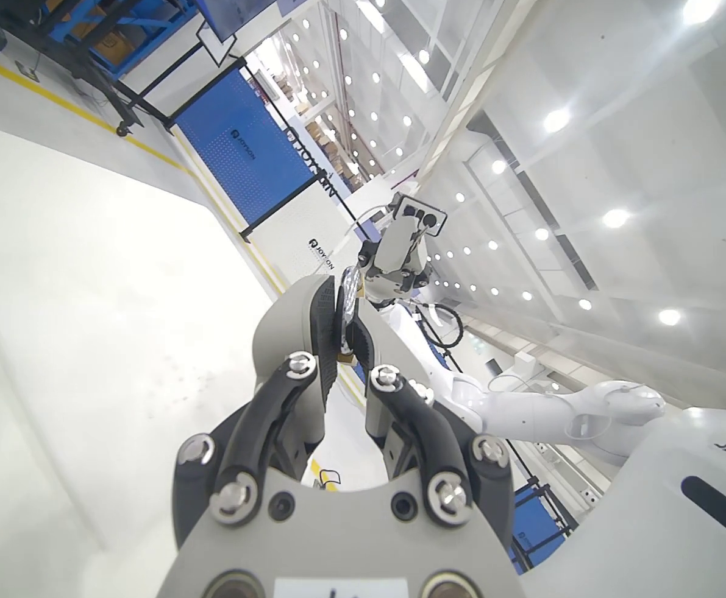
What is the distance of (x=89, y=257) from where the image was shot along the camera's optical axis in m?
0.303

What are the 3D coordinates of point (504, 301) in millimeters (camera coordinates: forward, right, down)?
(6848, 3274, 65)

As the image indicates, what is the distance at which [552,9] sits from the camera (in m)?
2.608

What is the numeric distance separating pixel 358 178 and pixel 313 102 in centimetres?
196.7

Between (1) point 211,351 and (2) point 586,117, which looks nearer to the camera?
(1) point 211,351

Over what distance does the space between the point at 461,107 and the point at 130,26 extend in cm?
390.5

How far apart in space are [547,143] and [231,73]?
3.791m

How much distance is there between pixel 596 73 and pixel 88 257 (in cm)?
408.7

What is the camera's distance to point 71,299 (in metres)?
0.254

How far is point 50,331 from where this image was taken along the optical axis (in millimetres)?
220

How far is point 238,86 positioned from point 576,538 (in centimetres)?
406.1

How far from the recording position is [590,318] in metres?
4.919

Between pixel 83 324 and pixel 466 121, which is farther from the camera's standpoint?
pixel 466 121

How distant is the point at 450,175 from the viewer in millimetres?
5755

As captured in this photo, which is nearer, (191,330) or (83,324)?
(83,324)

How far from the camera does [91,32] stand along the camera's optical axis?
1.580 m

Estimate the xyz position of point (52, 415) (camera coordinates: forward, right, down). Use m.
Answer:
(0.190, -0.232, 0.087)

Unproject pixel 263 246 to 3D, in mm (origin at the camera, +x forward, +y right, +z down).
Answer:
(3314, -1152, -602)

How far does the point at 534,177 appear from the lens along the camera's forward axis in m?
4.128

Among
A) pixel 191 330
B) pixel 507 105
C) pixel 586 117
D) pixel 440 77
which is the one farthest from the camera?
pixel 440 77

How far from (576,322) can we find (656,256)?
2202 millimetres

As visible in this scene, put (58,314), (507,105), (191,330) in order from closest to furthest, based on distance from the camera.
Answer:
(58,314)
(191,330)
(507,105)

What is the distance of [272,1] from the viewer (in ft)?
6.837
